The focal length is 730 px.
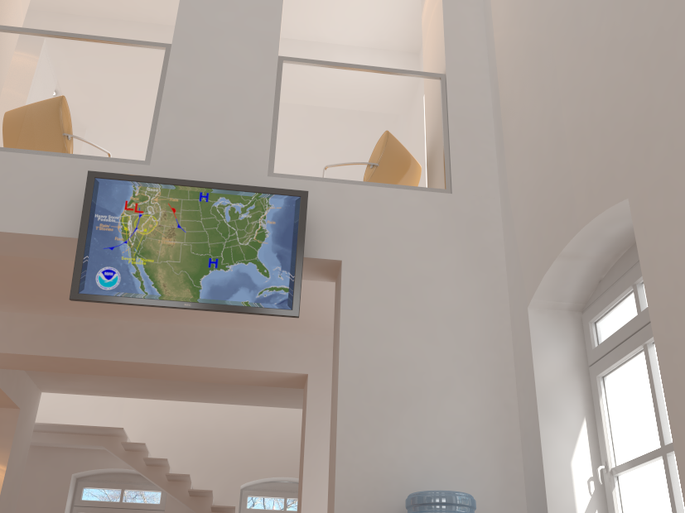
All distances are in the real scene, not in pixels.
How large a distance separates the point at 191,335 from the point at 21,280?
5.30 feet

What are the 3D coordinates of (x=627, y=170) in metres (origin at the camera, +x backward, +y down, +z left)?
(-3.40, -0.40, -1.32)

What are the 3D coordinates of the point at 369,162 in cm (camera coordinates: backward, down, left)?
(-525, -67, -19)

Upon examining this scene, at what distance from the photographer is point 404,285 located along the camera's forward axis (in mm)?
4823

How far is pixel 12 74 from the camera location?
518 cm

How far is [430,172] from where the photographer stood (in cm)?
528

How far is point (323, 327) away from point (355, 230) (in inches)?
88.1

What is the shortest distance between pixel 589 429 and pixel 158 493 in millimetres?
9443

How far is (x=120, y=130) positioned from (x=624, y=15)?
331 centimetres

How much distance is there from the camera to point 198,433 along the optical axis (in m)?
10.5

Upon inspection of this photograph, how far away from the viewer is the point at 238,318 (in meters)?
6.89

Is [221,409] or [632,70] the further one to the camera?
[221,409]

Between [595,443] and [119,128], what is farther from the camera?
[119,128]

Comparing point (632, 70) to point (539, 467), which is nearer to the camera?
point (632, 70)

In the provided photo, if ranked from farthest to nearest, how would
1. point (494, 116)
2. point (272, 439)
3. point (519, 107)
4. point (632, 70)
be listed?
point (272, 439) → point (494, 116) → point (519, 107) → point (632, 70)

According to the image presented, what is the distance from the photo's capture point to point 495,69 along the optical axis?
18.3 ft

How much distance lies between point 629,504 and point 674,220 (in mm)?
1870

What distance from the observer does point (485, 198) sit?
5.22 metres

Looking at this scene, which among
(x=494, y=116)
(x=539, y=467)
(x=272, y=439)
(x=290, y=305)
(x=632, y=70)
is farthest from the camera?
(x=272, y=439)

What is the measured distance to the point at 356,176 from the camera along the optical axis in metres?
5.18

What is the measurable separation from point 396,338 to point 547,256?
1.07 metres

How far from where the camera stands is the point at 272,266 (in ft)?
15.1

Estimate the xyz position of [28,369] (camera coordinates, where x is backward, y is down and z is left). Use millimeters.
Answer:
(-7134, 1098, 3051)
